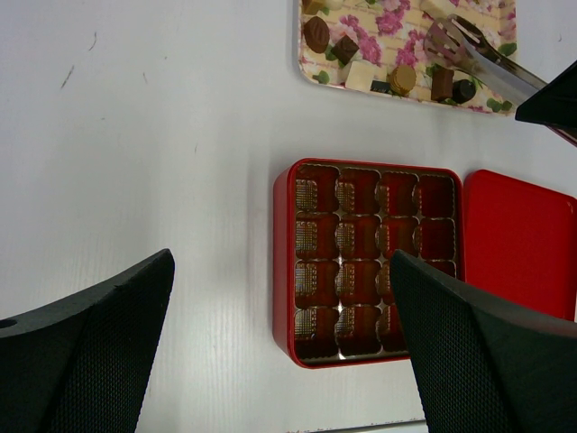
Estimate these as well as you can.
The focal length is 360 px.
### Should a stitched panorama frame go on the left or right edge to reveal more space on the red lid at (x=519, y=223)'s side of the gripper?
Right.

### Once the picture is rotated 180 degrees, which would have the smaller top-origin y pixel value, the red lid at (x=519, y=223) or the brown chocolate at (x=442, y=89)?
The red lid.

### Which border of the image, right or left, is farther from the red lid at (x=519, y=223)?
Left.

